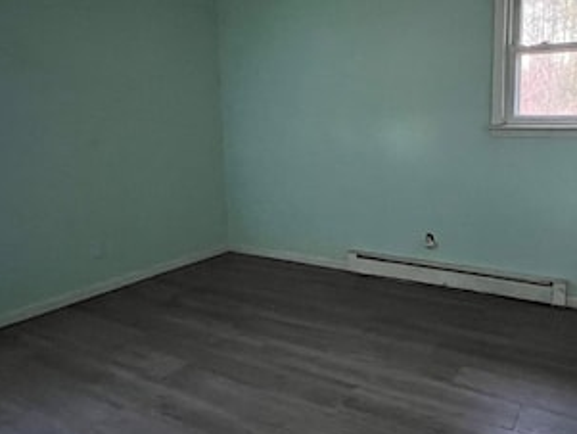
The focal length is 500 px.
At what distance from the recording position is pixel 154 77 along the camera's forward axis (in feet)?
12.7

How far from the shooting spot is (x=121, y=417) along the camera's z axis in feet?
7.20

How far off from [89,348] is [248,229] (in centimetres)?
189

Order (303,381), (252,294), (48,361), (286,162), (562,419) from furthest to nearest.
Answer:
1. (286,162)
2. (252,294)
3. (48,361)
4. (303,381)
5. (562,419)

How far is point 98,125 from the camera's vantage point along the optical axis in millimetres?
3571

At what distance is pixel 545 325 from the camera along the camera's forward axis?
267 cm

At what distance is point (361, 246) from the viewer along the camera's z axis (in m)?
3.81

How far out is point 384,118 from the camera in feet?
11.5

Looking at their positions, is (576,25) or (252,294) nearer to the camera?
(576,25)

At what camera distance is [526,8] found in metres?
2.80

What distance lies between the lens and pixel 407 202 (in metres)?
3.52

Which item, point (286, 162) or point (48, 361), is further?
point (286, 162)

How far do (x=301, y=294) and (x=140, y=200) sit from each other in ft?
4.68

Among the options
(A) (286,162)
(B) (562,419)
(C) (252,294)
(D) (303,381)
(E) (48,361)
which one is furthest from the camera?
(A) (286,162)

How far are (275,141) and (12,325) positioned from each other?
7.07 ft

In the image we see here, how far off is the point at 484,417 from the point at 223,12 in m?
3.64

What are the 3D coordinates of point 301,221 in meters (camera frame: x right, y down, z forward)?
(0.14, 0.02, 4.14)

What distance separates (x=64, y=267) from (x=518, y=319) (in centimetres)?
287

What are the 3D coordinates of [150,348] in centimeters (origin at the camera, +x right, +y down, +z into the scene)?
(-68, 67, 279)

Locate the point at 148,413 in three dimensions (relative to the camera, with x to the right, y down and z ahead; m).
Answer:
(-0.54, 0.78, 2.20)

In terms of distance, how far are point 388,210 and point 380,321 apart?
1003mm

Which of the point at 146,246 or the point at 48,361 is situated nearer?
the point at 48,361

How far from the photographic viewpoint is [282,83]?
13.2ft
